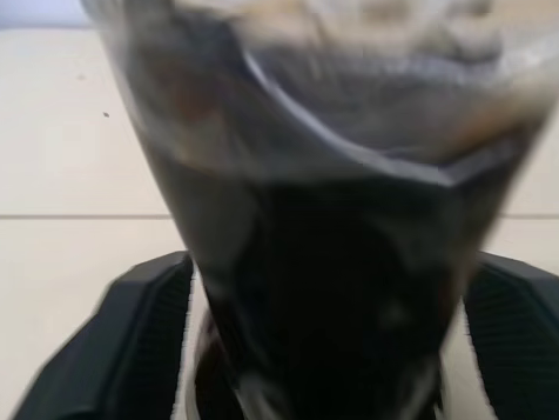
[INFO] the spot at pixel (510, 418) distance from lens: 7.2cm.
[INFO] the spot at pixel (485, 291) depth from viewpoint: 8.4cm.
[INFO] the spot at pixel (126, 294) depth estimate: 7.3cm.
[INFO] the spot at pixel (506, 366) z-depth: 7.5cm.
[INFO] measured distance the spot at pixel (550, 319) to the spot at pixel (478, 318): 1.9cm.
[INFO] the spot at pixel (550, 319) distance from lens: 6.8cm.
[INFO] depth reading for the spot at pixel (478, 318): 8.6cm.
